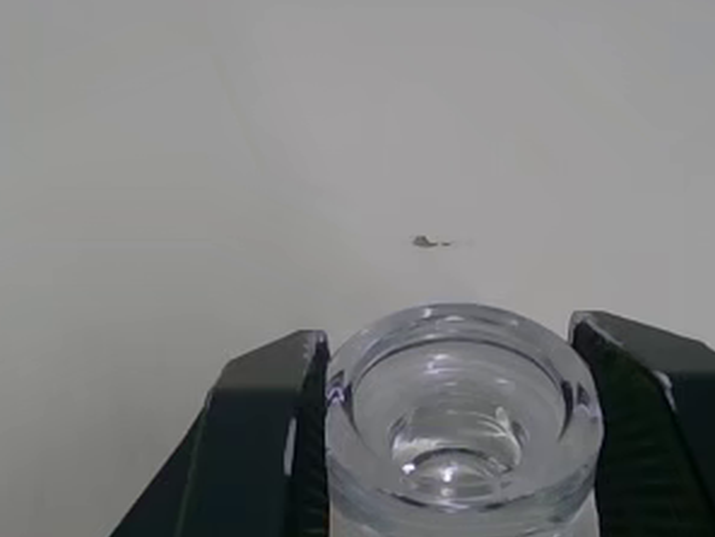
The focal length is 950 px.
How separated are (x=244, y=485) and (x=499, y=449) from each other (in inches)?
1.40

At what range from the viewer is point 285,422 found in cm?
7.2

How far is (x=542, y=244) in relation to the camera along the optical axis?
0.151m

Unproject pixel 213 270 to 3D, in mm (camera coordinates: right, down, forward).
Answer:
(-21, 0, 141)

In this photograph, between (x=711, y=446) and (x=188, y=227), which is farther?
(x=188, y=227)

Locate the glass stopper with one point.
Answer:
(458,432)

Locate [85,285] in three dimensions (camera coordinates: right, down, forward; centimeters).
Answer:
(-3.9, 0.2, 13.7)

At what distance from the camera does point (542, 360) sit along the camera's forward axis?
9.1 centimetres

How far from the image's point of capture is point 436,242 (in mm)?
149

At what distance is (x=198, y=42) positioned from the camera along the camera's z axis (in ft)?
0.579

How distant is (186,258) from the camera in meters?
0.142

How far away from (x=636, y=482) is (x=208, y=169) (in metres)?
0.097

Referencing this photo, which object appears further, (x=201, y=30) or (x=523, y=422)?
(x=201, y=30)

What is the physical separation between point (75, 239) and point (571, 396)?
0.085m

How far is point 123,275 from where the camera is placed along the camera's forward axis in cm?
13.9

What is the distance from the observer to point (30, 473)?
116mm

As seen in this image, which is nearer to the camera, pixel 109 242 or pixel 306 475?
pixel 306 475
